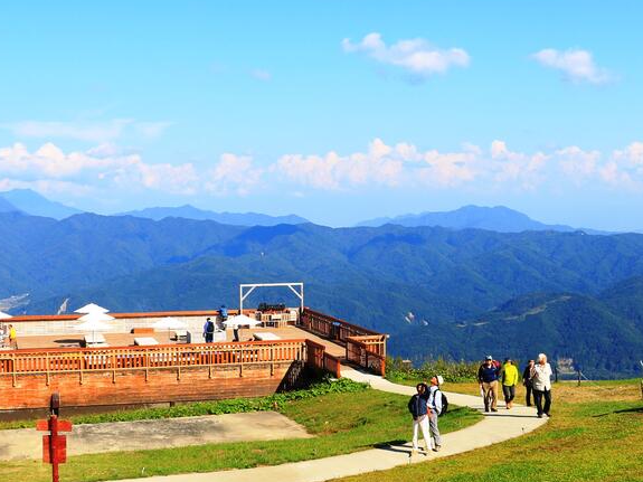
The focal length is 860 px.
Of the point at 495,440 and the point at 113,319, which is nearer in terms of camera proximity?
the point at 495,440

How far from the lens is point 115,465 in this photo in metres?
22.6

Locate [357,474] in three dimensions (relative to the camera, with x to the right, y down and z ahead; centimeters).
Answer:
(87, 550, 2045)

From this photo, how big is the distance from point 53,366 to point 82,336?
969 centimetres

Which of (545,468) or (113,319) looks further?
(113,319)

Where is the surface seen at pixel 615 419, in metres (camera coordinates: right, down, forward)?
(8.07, 4.94, 23.04)

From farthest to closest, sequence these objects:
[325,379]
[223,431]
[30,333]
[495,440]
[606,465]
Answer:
[30,333] > [325,379] > [223,431] > [495,440] > [606,465]

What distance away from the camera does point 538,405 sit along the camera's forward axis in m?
25.1

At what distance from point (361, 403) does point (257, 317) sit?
1867cm

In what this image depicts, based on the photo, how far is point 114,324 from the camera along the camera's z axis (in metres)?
45.4

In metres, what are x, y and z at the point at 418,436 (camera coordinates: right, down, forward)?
(2.59, 5.19, 22.79)

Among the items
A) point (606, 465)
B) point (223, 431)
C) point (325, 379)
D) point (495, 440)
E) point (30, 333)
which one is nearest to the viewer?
point (606, 465)

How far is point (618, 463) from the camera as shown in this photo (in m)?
18.1

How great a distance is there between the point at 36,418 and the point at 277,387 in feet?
29.8

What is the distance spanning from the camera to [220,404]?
109ft

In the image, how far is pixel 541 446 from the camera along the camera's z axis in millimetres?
20865

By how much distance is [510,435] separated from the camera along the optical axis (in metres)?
22.8

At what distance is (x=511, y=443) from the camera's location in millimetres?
21782

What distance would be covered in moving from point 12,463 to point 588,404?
17.0 metres

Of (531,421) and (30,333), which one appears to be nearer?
(531,421)

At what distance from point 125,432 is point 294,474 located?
9.12 meters

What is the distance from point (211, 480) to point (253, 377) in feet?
49.5

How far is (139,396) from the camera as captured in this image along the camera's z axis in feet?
114
